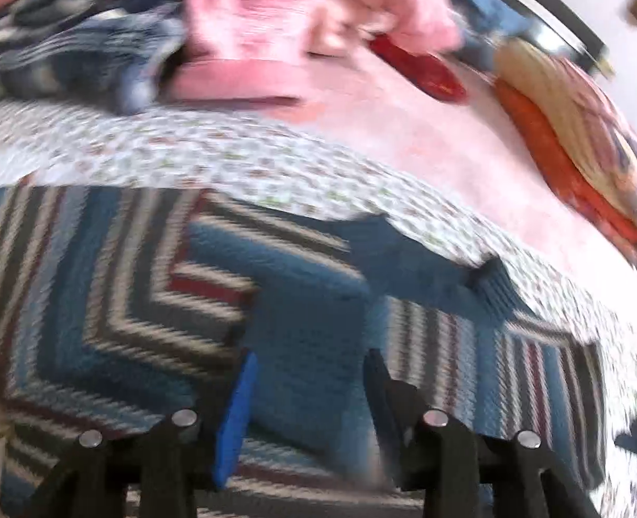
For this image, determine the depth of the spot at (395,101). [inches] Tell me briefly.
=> Along the camera's viewing axis, the spot at (395,101) is 19.6 in out.
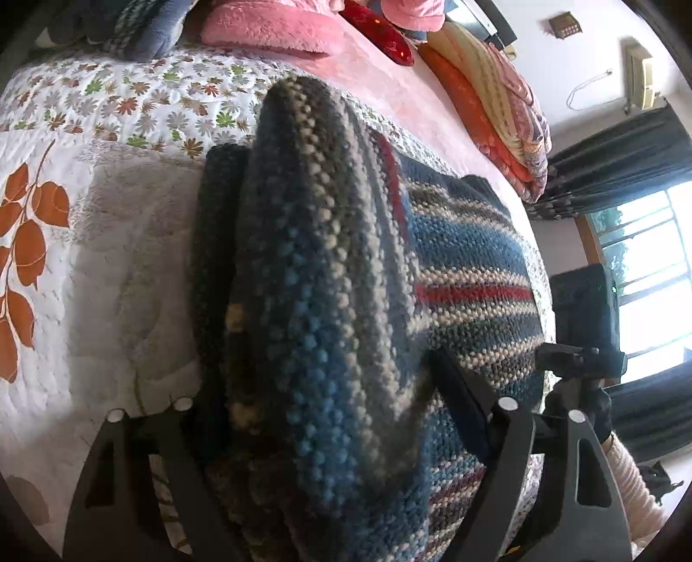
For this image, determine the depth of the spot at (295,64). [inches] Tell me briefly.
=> Along the camera's viewing axis, the spot at (295,64) is 7.7 in out.
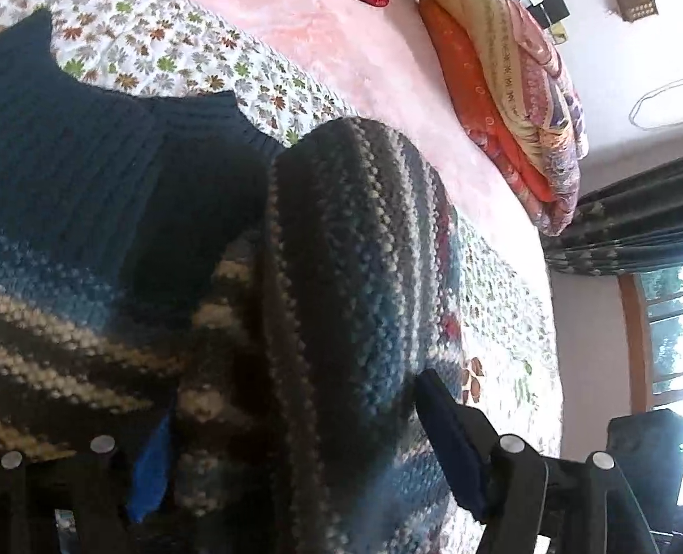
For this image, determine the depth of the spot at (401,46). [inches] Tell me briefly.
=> Along the camera's viewing axis, the spot at (401,46) is 19.8 in out.
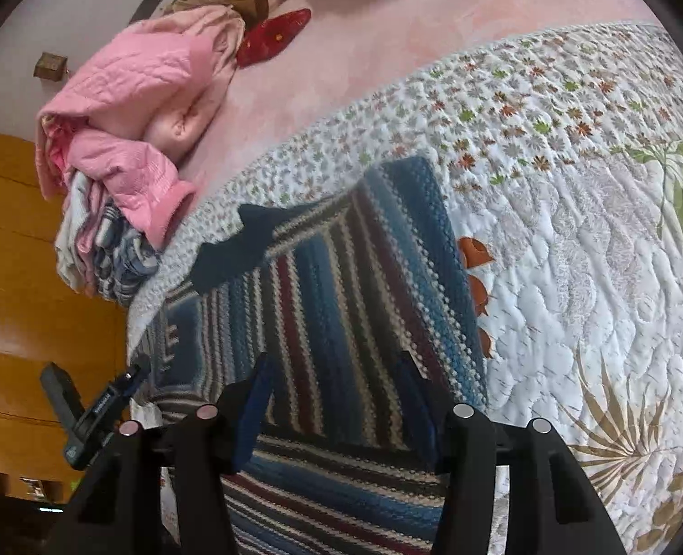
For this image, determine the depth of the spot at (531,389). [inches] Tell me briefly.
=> Along the camera's viewing axis, the spot at (531,389) is 4.9 in out.
